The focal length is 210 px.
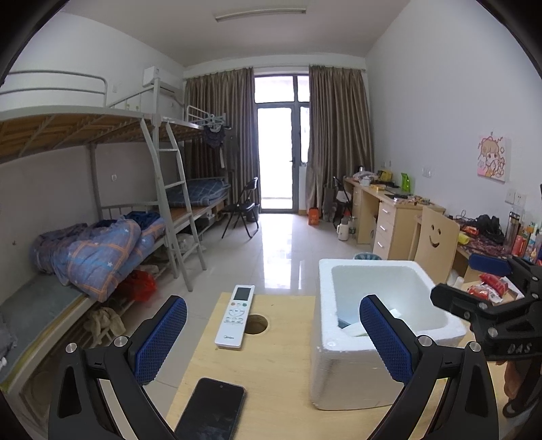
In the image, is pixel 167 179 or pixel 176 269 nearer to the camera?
pixel 176 269

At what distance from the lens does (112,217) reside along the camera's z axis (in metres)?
1.79

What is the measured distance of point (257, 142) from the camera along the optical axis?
3.32m

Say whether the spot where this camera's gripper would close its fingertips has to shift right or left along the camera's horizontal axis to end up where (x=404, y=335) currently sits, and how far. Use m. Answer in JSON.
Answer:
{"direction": "right", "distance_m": 0.056}

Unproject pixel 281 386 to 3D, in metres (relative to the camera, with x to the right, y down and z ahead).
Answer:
(0.014, 0.232, 0.260)

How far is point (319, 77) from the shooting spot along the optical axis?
2.73m

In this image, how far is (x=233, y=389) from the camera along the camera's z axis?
0.24 metres

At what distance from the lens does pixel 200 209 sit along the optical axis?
8.344 ft

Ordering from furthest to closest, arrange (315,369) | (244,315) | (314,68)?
1. (314,68)
2. (244,315)
3. (315,369)

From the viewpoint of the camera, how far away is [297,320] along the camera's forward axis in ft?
1.32

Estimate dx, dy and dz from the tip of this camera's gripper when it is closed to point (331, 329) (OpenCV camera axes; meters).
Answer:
(0.056, 0.055, 0.050)

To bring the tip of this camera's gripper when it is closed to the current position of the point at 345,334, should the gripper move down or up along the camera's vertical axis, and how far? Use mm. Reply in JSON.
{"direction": "down", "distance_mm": 58}

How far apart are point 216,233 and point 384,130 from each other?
9.670ft

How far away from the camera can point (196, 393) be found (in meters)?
0.23

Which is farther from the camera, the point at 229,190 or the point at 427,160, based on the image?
the point at 229,190

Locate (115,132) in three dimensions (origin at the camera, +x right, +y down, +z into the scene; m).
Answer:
(-1.468, -0.966, 1.362)

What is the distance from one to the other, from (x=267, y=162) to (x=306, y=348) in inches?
139.98

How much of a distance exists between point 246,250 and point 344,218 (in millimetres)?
1350

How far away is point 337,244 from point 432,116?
1879 mm

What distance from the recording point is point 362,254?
5.467 feet

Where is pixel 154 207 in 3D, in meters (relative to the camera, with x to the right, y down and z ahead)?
(-1.144, -0.278, 1.793)

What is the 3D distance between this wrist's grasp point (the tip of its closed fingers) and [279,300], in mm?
358

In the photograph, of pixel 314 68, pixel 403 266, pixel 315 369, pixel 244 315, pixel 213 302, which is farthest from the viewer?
pixel 314 68

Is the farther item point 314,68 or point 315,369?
point 314,68

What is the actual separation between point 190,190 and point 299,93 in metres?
2.49

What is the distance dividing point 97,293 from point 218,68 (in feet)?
12.94

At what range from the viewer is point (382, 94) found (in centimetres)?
226.9
